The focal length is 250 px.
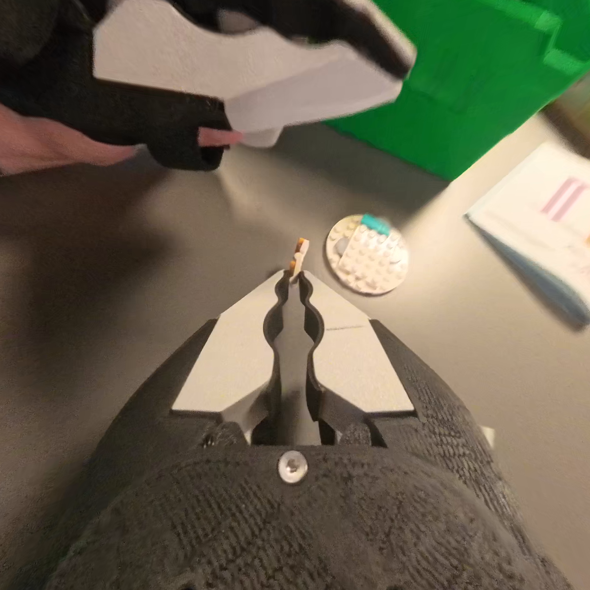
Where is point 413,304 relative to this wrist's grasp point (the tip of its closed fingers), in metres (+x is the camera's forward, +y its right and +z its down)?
(0.024, 0.085, 0.020)

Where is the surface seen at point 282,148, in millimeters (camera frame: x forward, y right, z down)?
(207, -10, -122)

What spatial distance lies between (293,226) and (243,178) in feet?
0.183

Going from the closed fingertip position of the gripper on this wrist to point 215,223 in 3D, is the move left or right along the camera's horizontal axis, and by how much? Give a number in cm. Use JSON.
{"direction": "left", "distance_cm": 5.5}

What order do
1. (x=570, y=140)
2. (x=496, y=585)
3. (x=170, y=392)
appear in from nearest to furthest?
(x=496, y=585), (x=170, y=392), (x=570, y=140)

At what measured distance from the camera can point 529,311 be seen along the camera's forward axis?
0.193 metres

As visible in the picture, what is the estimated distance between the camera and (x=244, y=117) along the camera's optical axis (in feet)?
0.284

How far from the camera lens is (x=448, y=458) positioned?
55 mm

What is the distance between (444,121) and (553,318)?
17.5 cm

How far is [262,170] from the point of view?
0.196 metres

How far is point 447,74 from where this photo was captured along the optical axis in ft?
0.530

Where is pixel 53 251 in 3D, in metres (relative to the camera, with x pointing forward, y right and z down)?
(0.147, -0.143, -0.026)

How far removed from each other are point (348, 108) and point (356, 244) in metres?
0.096

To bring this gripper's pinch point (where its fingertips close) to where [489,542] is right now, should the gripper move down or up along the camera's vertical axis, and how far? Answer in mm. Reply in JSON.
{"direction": "down", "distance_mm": 54}

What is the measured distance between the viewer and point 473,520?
43 millimetres

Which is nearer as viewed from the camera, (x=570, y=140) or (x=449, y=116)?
(x=449, y=116)

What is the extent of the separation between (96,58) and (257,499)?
12.7cm

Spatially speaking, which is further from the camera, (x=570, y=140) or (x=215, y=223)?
(x=570, y=140)

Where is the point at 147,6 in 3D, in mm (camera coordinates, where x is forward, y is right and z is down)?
(75, -45, -87)

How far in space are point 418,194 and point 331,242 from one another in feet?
0.336

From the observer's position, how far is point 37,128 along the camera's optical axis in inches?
4.44

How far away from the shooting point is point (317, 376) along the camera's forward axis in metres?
0.073

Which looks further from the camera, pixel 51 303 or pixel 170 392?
pixel 51 303

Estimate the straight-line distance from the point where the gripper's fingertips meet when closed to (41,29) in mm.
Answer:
127

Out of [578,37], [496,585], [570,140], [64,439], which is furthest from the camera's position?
[570,140]

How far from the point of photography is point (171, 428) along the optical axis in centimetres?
6.1

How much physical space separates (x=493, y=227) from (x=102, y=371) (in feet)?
0.973
